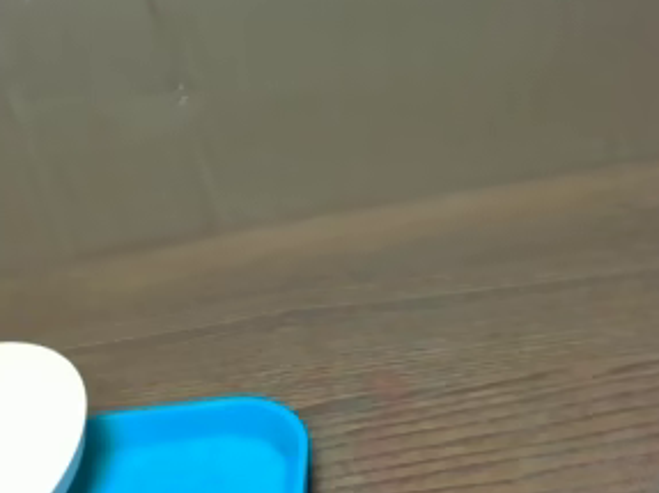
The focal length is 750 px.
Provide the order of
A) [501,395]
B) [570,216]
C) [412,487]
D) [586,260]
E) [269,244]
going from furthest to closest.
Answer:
1. [269,244]
2. [570,216]
3. [586,260]
4. [501,395]
5. [412,487]

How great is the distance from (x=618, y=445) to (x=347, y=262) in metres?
0.25

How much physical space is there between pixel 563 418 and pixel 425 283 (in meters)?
0.16

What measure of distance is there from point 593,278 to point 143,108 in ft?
1.21

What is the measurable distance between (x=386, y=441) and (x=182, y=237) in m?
0.34

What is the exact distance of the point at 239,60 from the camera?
22.99 inches

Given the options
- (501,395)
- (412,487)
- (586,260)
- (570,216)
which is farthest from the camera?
(570,216)

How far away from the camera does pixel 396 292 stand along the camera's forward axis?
1.629 feet

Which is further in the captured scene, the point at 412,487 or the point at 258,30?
the point at 258,30

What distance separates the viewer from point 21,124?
617 mm

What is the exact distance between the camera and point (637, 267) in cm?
46.4

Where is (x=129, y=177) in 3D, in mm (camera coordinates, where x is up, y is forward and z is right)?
(59, 633, -172)

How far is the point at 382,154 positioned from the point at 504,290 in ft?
0.60

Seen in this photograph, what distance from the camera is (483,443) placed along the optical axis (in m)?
0.36

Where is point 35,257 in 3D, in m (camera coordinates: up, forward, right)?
(-0.011, 0.672, -0.271)

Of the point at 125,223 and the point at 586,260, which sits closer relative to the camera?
the point at 586,260

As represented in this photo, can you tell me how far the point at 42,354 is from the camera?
42.9cm

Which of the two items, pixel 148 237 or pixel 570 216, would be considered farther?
pixel 148 237

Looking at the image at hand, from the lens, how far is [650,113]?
1.917ft

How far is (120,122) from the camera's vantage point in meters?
0.61

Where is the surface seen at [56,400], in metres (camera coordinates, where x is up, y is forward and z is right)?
(-0.085, 0.402, -0.150)

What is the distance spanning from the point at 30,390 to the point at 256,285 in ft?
0.59

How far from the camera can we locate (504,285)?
18.74 inches
